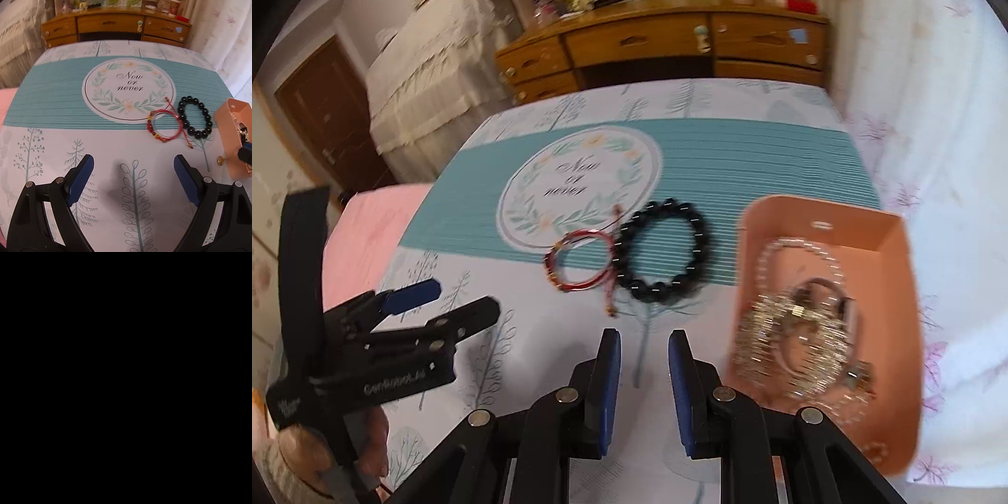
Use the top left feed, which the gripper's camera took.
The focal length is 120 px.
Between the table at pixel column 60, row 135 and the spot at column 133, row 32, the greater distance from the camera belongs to the spot at column 133, row 32.
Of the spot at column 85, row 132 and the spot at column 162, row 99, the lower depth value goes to the spot at column 85, row 132.
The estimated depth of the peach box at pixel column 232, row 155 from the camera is 0.152 metres.
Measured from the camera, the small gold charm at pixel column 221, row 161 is 0.164 metres away.
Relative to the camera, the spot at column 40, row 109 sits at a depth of 0.203 metres.
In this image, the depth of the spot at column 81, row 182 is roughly 0.085 metres.
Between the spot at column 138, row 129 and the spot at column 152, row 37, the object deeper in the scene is the spot at column 152, row 37.
